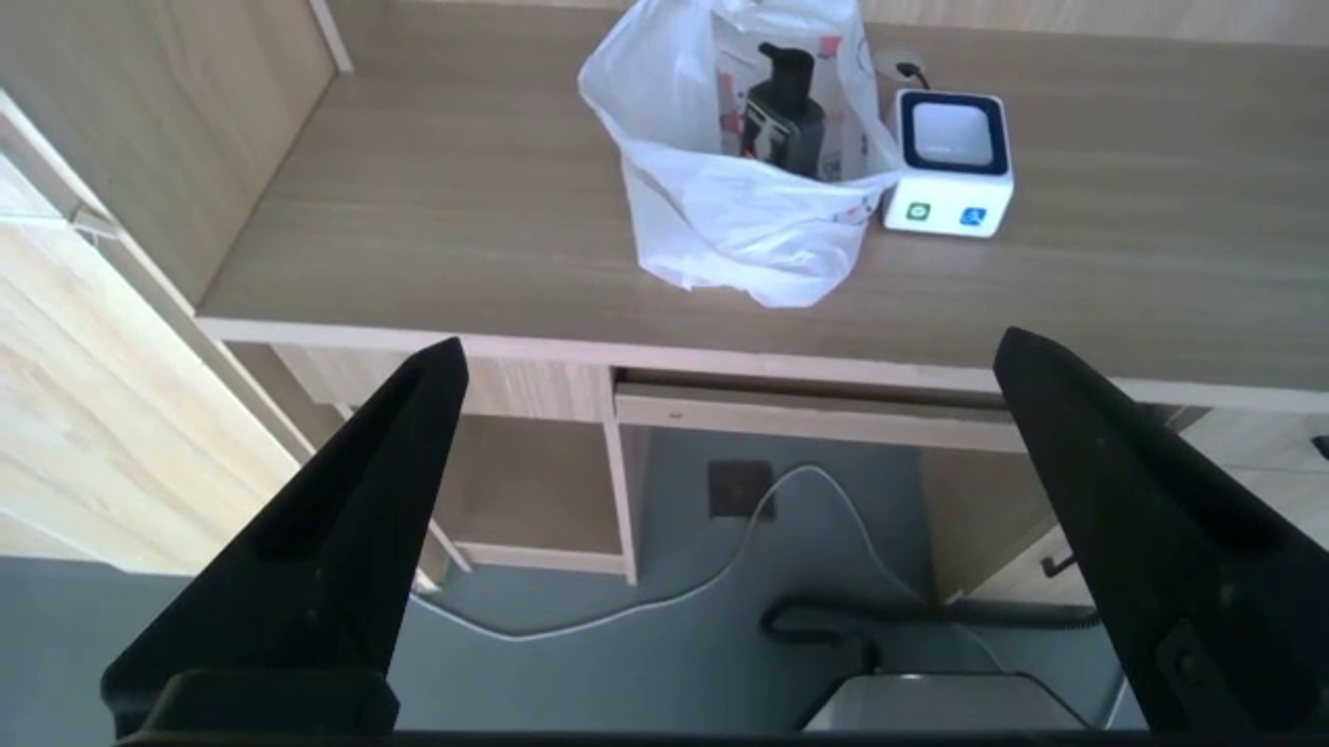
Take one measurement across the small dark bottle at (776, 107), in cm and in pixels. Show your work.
Physical size ≈ 5.7 cm
Edges: (748, 103), (823, 116)
Size in the image = sqrt((823 - 748)^2 + (116 - 103)^2) = 76 px
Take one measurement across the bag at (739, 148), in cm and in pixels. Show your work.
Physical size ≈ 20.6 cm
Edges: (626, 180), (877, 111)
Size in the image = sqrt((877 - 626)^2 + (180 - 111)^2) = 260 px
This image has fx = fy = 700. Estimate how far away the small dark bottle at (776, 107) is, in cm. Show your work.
Depth = focal length * physical size / size in the image = 700 * 5.7 / 76 = 52.5 cm
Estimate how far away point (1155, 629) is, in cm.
8.5
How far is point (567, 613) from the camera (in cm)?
108.0
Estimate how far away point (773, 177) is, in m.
0.46
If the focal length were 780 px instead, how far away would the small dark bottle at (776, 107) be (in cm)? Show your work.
Depth = focal length * physical size / size in the image = 780 * 5.7 / 76 = 58.5 cm
